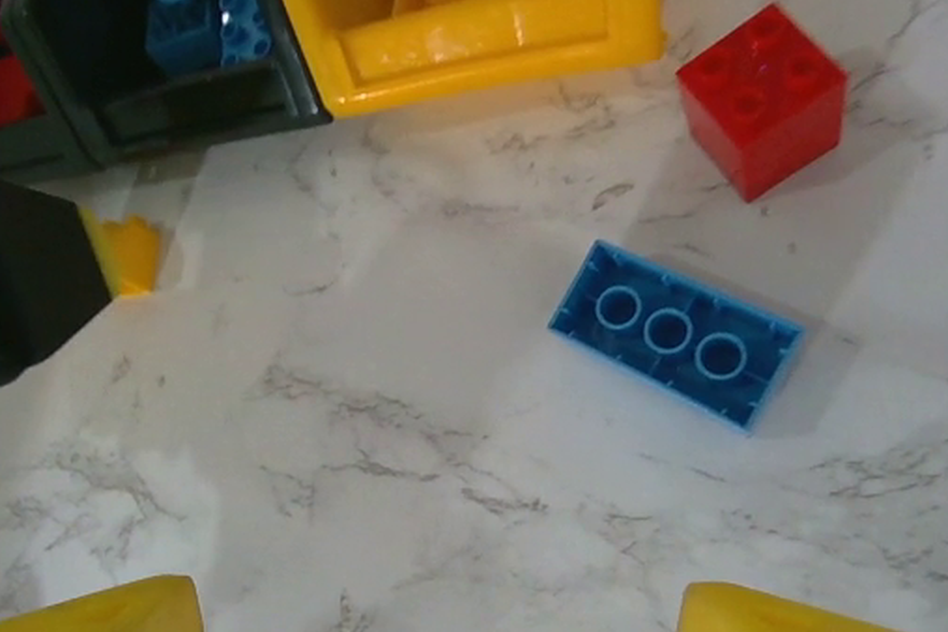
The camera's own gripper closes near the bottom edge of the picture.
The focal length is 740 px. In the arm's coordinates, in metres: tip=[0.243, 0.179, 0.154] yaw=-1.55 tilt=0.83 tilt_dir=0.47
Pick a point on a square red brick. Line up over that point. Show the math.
Square red brick: at (761, 96)
Where the gripper would land: (651, 586)
Gap right in the picture ~ 0.047 m
Gap up in the picture ~ 0.124 m
Picture right, in the arm's axes = (cos(yaw), sin(yaw)) = (cos(-1.55), sin(-1.55)) = (0.021, -1.000)
Picture up, in the arm's axes = (-sin(yaw), cos(yaw)) = (1.000, 0.021)
Move = gap right * picture right + gap up * picture up = 0.047 * (0.021, -1.000) + 0.124 * (1.000, 0.021) = (0.125, -0.044) m
Target = tip + move = (0.243, 0.179) + (0.125, -0.044) = (0.368, 0.135) m
Length of the move = sqrt(0.125**2 + (-0.044)**2) = 0.133 m
Lined up before the move (within 0.02 m)? 0.133 >= 0.02, so no
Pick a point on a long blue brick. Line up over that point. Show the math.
Long blue brick: at (675, 333)
Where the gripper would land: (651, 586)
Gap right in the picture ~ 0.016 m
Gap up in the picture ~ 0.070 m
Picture right, in the arm's axes = (cos(yaw), sin(yaw)) = (cos(-1.55), sin(-1.55)) = (0.021, -1.000)
Picture up, in the arm's axes = (-sin(yaw), cos(yaw)) = (1.000, 0.021)
Move = gap right * picture right + gap up * picture up = 0.016 * (0.021, -1.000) + 0.070 * (1.000, 0.021) = (0.070, -0.015) m
Target = tip + move = (0.243, 0.179) + (0.070, -0.015) = (0.313, 0.164) m
Length of the move = sqrt(0.070**2 + (-0.015)**2) = 0.072 m
Lined up before the move (within 0.02 m)? 0.072 >= 0.02, so no
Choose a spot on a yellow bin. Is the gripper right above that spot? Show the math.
Yellow bin: at (474, 34)
Where the gripper would land: (651, 586)
Gap right in the picture ~ -0.034 m
Gap up in the picture ~ 0.171 m
Picture right, in the arm's axes = (cos(yaw), sin(yaw)) = (cos(-1.55), sin(-1.55)) = (0.021, -1.000)
Picture up, in the arm's axes = (-sin(yaw), cos(yaw)) = (1.000, 0.021)
Move = gap right * picture right + gap up * picture up = -0.034 * (0.021, -1.000) + 0.171 * (1.000, 0.021) = (0.170, 0.038) m
Target = tip + move = (0.243, 0.179) + (0.170, 0.038) = (0.413, 0.217) m
Length of the move = sqrt(0.170**2 + 0.038**2) = 0.174 m
Lined up (within 0.02 m)? 0.174 >= 0.02, so no
